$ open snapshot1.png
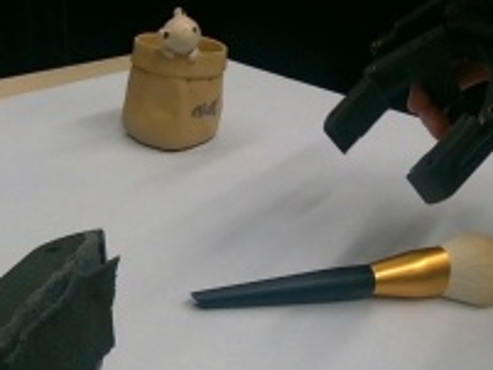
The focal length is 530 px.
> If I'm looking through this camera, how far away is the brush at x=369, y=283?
28.5 centimeters
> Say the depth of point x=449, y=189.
24.4 centimeters
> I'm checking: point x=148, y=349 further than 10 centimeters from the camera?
yes
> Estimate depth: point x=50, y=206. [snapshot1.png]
33.8 centimeters
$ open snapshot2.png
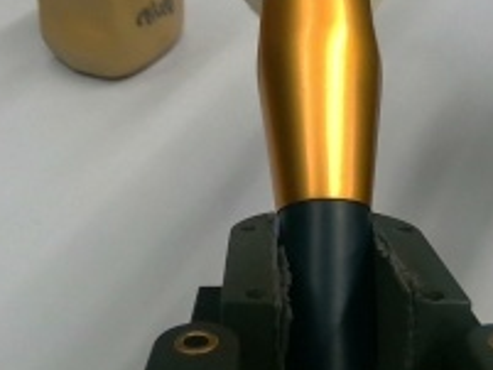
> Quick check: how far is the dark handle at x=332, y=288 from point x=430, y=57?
28.7 centimeters
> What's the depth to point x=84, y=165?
26.6 centimeters
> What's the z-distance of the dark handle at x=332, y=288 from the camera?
8.0 centimeters
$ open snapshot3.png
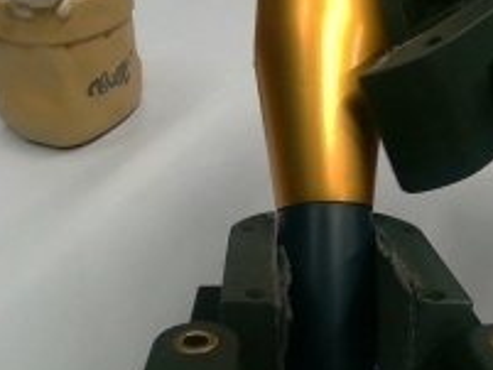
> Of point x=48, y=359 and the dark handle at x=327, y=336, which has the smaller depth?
the dark handle at x=327, y=336
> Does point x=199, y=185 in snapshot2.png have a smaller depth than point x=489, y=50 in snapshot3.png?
no
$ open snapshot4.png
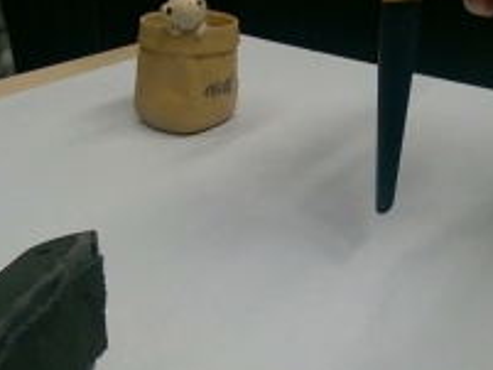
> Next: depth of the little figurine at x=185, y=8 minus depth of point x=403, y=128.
11.9 centimeters
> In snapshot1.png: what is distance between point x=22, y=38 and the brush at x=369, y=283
171.7 centimeters
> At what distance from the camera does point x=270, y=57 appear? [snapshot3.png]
9.4 centimeters
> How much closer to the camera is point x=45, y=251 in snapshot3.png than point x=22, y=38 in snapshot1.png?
149.0 centimeters
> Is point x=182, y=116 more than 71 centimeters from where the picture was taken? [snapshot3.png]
no
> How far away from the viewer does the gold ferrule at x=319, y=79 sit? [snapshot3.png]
8.9 centimeters
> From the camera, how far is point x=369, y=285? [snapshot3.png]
8.3 centimeters
